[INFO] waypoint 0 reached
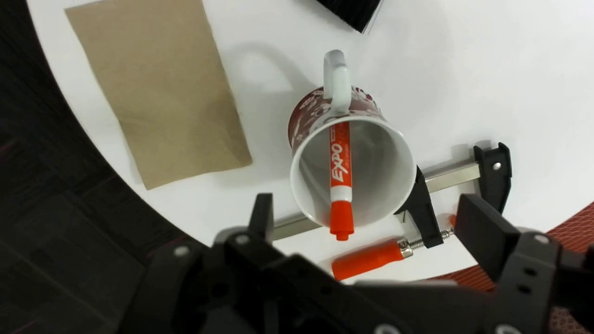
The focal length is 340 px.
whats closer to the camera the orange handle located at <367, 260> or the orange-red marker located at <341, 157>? The orange-red marker
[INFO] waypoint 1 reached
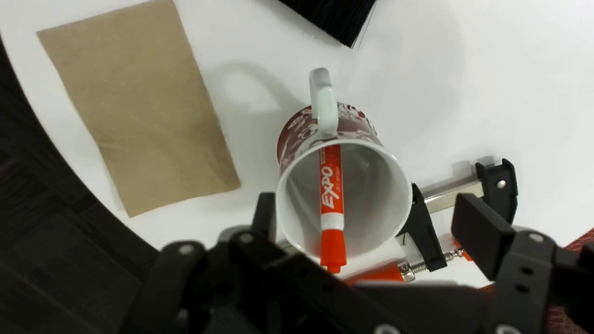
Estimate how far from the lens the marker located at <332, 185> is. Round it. 25 centimetres
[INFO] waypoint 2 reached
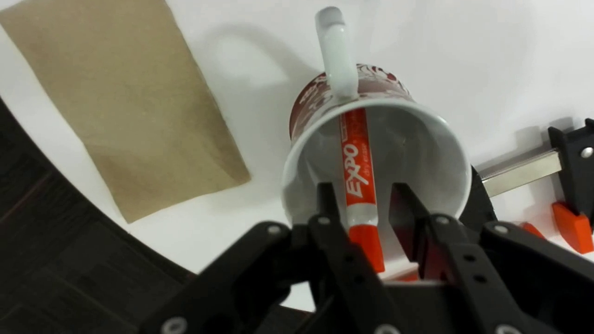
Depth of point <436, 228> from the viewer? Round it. 12 centimetres
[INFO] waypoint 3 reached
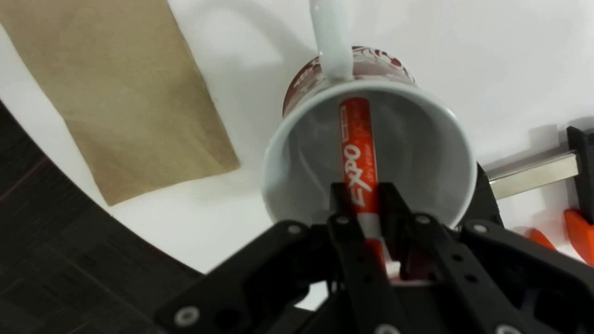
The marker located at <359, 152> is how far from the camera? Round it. 17 centimetres
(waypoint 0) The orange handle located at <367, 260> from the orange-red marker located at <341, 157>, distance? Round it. 17 centimetres
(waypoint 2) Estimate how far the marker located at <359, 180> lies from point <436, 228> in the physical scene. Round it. 6 centimetres
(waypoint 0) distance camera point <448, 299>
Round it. 9 centimetres
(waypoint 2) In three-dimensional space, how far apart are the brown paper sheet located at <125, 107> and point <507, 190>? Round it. 28 centimetres
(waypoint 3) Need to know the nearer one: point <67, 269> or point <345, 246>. Point <345, 246>
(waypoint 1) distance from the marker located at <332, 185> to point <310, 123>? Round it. 5 centimetres
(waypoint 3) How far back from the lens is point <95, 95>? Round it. 23 centimetres
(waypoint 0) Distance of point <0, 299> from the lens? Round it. 140 centimetres
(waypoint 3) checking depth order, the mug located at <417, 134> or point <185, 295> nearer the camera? Point <185, 295>
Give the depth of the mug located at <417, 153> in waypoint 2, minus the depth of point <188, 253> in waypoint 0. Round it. 11 centimetres
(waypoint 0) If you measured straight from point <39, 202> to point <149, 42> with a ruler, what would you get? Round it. 124 centimetres
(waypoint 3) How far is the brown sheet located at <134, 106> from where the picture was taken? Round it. 23 centimetres
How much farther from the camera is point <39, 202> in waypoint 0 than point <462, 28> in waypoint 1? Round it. 94 centimetres
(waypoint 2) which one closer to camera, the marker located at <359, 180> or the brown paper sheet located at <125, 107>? The marker
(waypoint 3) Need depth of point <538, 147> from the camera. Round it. 23 centimetres
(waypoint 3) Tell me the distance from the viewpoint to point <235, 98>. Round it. 23 centimetres
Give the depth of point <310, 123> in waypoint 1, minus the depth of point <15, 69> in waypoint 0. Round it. -73 centimetres
